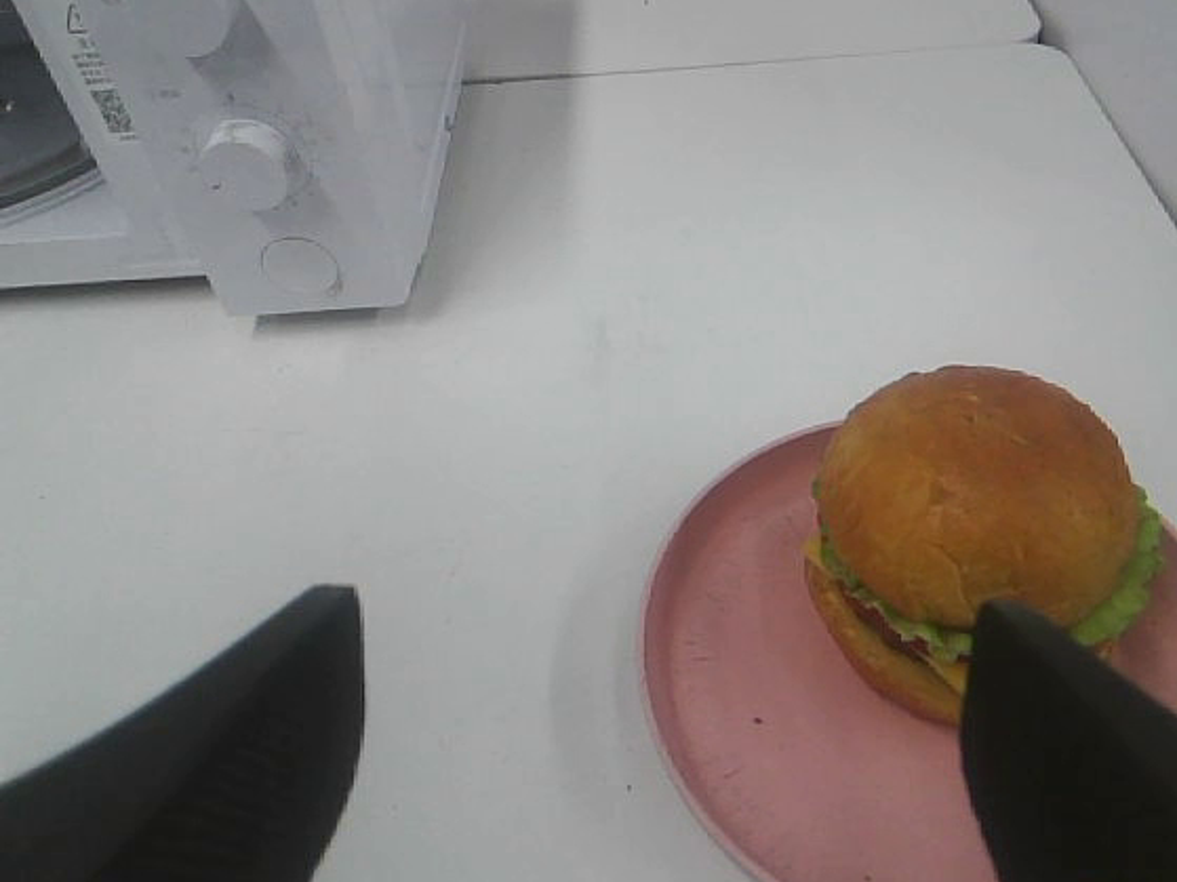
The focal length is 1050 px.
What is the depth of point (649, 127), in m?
0.63
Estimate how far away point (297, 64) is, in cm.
42.7
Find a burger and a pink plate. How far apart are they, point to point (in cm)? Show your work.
Burger: at (980, 537), depth ≈ 31.8 cm
Pink plate: at (780, 750), depth ≈ 36.6 cm
Difference across the image ≈ 9.8 cm
Depth difference = 36.6 - 31.8 = 4.8 cm
Straight-line distance = √(difference across the image² + depth difference²) = √(9.8² + 4.8²) = 10.9 cm
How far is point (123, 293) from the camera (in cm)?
56.9
